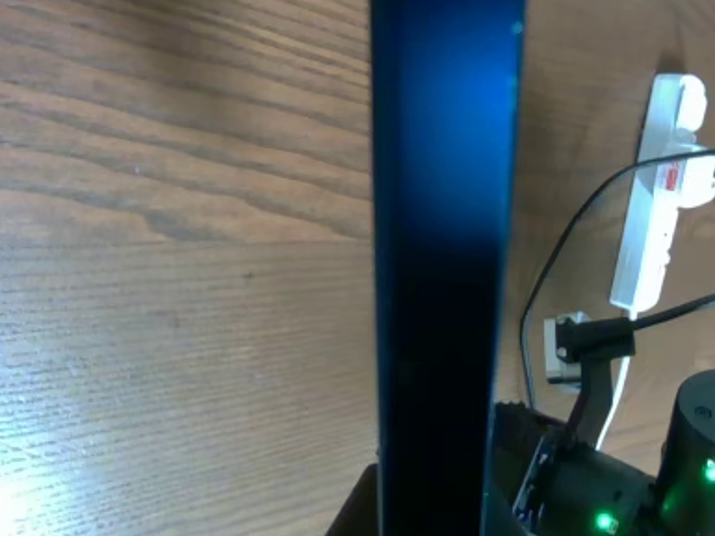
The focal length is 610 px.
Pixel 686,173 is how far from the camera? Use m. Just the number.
0.454
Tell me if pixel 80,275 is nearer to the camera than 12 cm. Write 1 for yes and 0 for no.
0
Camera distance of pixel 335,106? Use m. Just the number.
0.297
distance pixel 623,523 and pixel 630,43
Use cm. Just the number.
35.8
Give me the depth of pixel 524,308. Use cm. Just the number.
44.3
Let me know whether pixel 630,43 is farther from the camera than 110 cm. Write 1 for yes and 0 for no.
0
